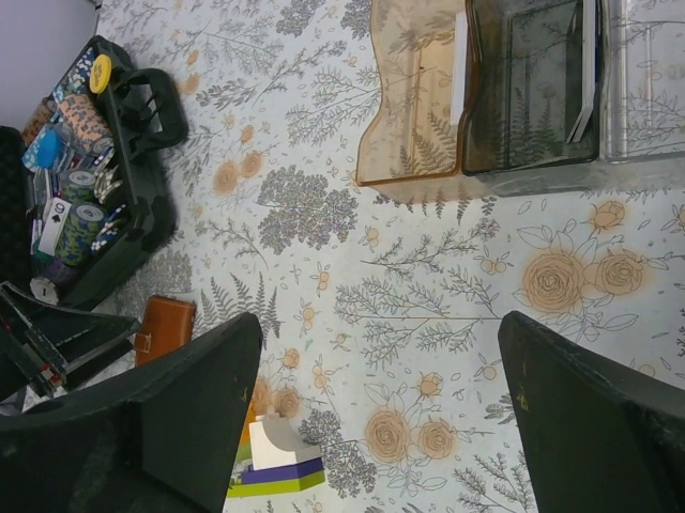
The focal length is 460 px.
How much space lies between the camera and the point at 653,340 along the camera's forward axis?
262mm

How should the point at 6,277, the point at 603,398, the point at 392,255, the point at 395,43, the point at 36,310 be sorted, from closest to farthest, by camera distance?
the point at 603,398 < the point at 392,255 < the point at 395,43 < the point at 36,310 < the point at 6,277

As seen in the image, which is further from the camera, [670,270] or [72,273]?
[72,273]

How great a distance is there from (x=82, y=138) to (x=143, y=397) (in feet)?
1.987

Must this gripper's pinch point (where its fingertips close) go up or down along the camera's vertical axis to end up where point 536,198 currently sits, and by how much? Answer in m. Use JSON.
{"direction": "up", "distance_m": 0.062}

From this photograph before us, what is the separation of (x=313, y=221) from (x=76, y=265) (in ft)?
1.029

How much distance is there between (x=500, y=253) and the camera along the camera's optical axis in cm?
32.8

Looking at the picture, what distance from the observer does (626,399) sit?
0.071m

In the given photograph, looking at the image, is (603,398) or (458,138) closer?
(603,398)

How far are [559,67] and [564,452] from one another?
31.3 cm

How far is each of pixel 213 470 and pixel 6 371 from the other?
16.32 inches

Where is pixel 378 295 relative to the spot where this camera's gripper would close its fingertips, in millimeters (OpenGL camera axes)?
(18, -12, -235)

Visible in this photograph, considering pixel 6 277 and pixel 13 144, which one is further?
pixel 13 144

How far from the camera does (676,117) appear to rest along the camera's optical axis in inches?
10.80

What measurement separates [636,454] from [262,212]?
1.451 ft

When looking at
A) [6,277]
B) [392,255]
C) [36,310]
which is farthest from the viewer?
[6,277]

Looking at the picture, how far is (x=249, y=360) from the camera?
0.452 feet

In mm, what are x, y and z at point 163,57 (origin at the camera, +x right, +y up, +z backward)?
(-242, 271, -651)

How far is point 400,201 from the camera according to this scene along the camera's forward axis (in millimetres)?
377

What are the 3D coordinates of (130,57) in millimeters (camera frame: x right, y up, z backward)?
(-299, 283, -682)

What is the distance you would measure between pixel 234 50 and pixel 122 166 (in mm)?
188

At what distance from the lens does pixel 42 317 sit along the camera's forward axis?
456 mm

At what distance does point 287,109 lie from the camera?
0.487m

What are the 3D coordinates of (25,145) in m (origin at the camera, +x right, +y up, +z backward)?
(-0.469, 0.164, -0.725)

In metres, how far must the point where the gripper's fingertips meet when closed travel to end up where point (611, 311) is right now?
0.205

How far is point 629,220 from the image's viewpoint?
281 mm

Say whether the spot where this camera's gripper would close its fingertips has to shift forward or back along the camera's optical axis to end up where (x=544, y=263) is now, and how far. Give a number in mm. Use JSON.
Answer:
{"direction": "forward", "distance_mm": 160}
